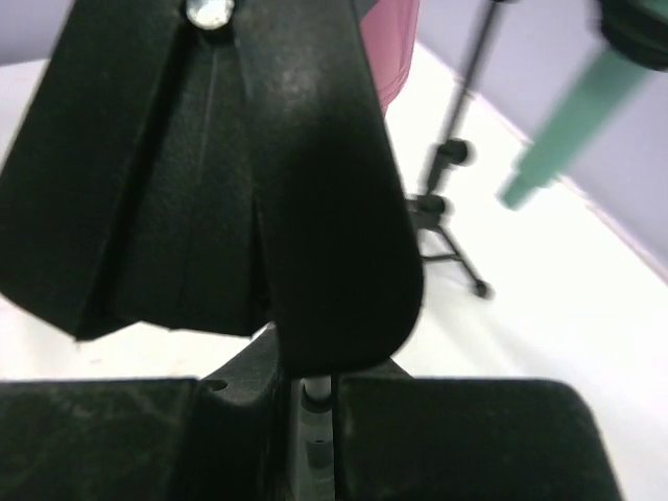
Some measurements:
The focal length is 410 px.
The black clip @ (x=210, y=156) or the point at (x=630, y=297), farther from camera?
the point at (x=630, y=297)
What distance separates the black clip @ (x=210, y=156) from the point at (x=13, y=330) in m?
0.457 m
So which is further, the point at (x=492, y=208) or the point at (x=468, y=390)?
the point at (x=492, y=208)
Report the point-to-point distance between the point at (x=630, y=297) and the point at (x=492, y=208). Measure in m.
0.181 m
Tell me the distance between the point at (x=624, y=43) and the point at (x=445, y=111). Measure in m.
0.442 m
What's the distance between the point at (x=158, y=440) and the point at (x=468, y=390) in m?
0.025 m
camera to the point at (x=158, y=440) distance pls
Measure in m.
0.031 m
